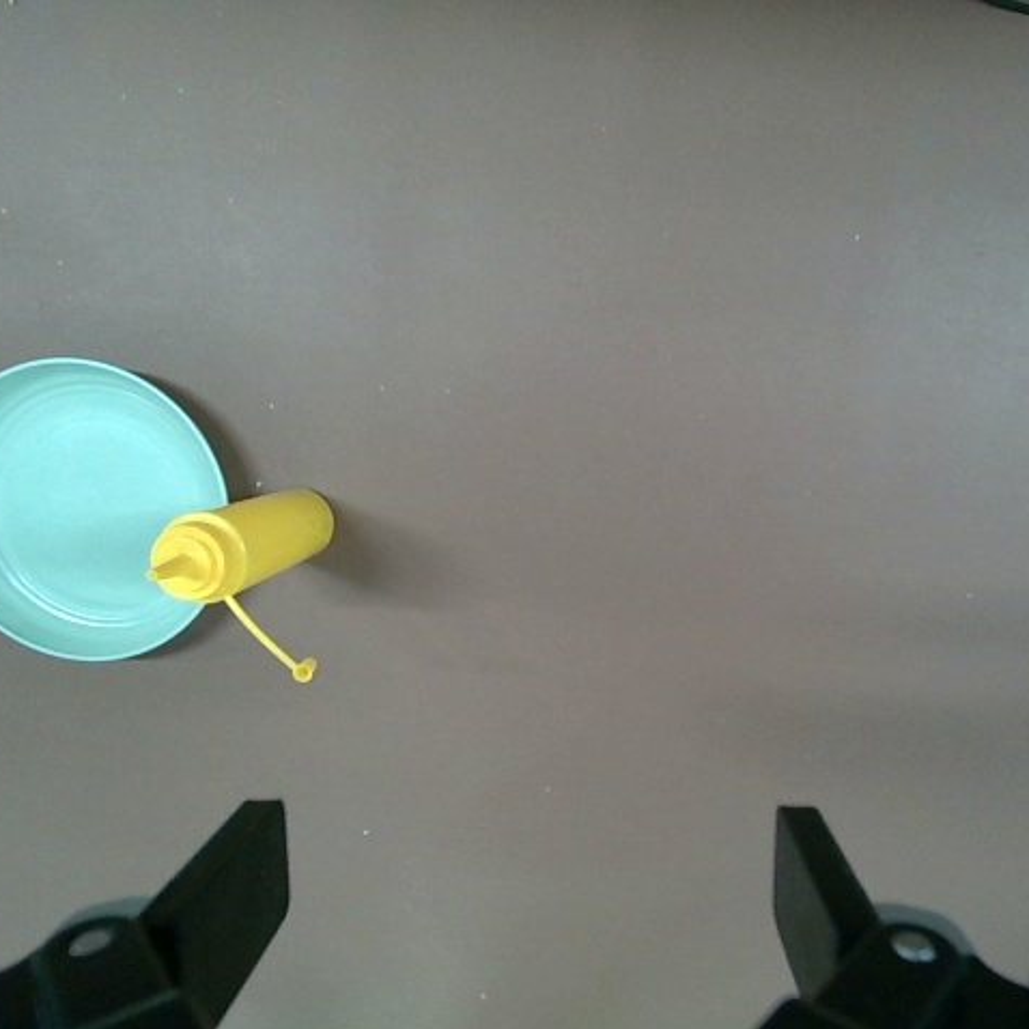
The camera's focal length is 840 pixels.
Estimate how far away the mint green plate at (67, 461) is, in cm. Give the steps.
Real span ≈ 19.6 cm
Opposite edges: (40, 648), (104, 364)
Span in the image = √((104 − 40)² + (648 − 364)²) = 291 px
Distance = focal length × real span ÷ span in the image = 840 × 19.6 ÷ 291 = 56.6 cm
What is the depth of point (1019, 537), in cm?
53.9
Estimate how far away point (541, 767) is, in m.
0.574
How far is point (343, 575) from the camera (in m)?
0.558
